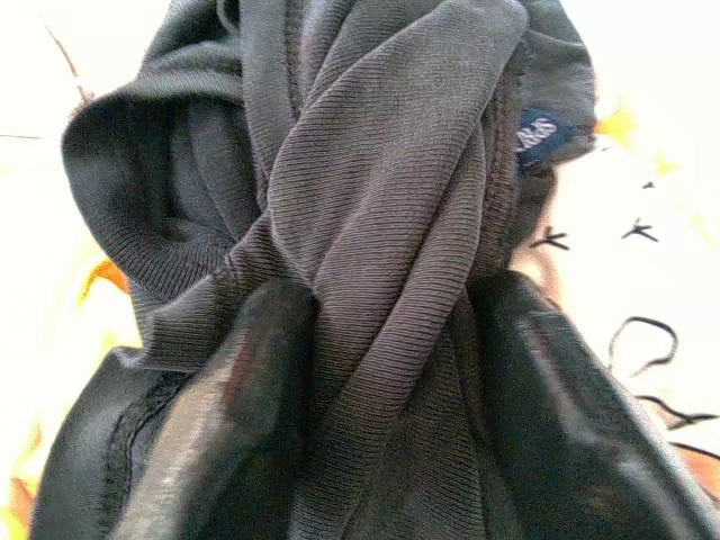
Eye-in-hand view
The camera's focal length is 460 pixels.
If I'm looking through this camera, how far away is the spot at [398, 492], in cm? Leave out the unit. 8.2
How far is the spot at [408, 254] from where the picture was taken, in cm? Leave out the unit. 8.0
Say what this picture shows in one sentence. It shows a close-up of a crumpled dark garment between two black gripper fingers, against a bright white patterned background.
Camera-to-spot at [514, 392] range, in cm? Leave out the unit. 7.1
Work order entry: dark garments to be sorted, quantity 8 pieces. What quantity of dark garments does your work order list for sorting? The work order lists 8 pieces.
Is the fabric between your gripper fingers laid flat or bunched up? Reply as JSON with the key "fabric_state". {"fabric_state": "bunched up"}
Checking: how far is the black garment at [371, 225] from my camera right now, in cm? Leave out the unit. 8.2
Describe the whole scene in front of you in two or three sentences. My two dark gripper fingers are around a bunched, dark grey ribbed piece of clothing with a small blue label on its right side. Behind it is a bright white surface with black markings and patches of yellow and orange.
